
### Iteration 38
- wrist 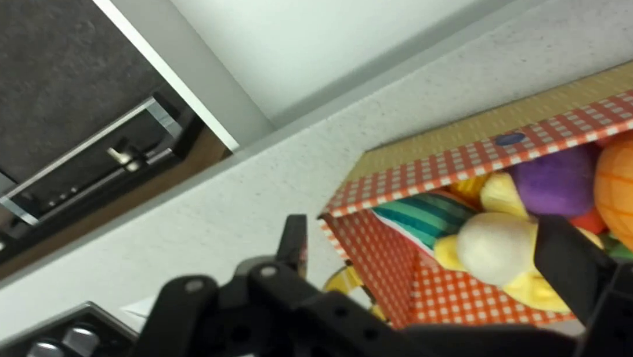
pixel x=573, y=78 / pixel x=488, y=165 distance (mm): 131
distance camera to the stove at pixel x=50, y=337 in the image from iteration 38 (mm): 609
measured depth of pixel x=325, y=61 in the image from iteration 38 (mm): 493

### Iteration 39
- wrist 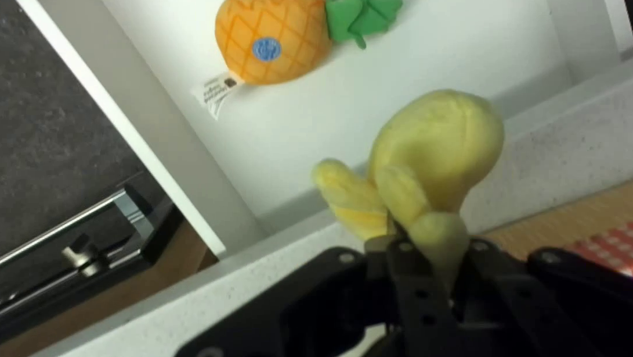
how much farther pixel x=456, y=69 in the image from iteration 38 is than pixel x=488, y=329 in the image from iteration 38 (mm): 228
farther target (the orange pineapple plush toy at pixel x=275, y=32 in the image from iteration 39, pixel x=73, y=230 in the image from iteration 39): pixel x=73, y=230 in the image from iteration 39

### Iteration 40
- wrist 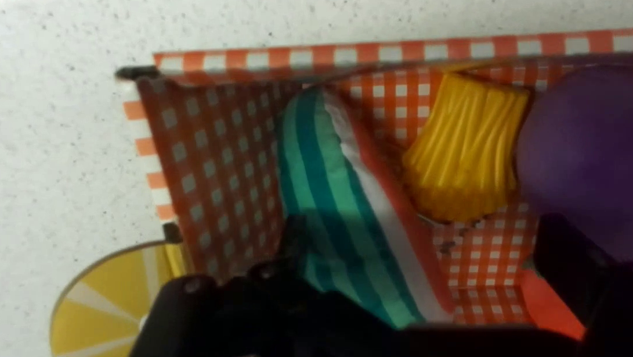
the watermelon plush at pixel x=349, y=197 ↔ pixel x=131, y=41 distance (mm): 131
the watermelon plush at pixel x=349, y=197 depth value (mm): 154
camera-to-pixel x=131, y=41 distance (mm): 203
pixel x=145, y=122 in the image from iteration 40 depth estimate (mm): 119
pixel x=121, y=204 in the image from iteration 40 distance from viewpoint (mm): 246
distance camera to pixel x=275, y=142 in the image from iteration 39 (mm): 453
